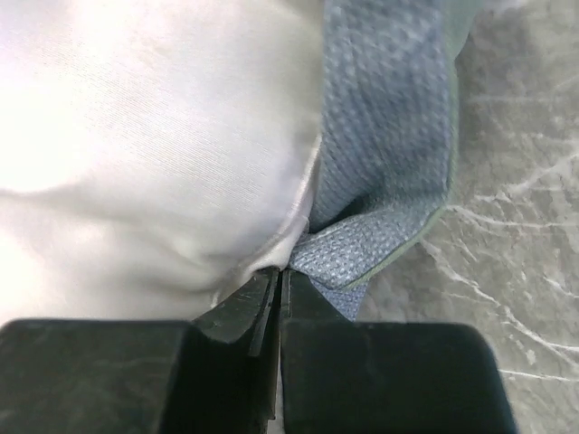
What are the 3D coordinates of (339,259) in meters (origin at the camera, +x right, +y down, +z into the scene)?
(0.014, 0.014, 0.113)

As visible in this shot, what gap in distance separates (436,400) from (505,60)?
28.0 centimetres

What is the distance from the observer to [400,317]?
257 millimetres

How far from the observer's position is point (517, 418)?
0.228 metres

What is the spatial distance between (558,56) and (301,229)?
0.756ft

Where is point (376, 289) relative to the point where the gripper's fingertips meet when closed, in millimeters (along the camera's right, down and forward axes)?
(65, 37, 114)

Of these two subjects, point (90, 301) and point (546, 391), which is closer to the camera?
point (90, 301)

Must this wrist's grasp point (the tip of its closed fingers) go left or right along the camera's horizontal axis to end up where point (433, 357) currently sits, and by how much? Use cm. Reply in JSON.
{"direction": "right", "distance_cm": 1.8}

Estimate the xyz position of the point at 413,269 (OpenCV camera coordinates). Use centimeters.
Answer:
(8.4, 3.9, 25.5)

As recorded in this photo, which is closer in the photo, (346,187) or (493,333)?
(346,187)

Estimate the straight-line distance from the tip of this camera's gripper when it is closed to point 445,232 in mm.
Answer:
149

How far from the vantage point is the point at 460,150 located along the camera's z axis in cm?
25.0

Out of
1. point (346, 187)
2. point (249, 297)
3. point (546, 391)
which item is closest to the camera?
point (249, 297)

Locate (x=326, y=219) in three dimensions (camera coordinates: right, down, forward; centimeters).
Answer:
(1.1, 0.1, 12.8)

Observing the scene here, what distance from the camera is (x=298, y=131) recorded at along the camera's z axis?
4.65 inches

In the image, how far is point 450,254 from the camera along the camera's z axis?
9.76 inches

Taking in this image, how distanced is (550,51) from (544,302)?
0.547 feet

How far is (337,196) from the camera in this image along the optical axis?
12.2 cm

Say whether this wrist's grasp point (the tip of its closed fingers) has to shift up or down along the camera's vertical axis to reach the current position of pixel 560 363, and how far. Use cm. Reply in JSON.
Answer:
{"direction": "down", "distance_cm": 7.5}

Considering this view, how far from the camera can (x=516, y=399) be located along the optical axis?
229mm

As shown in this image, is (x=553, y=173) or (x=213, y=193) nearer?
(x=213, y=193)

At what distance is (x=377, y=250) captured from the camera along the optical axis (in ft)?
0.362

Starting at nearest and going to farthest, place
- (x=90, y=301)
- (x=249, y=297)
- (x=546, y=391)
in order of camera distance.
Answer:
1. (x=249, y=297)
2. (x=90, y=301)
3. (x=546, y=391)

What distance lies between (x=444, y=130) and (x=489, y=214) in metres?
0.169

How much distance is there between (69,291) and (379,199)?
130 mm

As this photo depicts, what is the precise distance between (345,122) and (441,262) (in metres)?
0.177

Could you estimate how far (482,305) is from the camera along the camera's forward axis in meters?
0.239
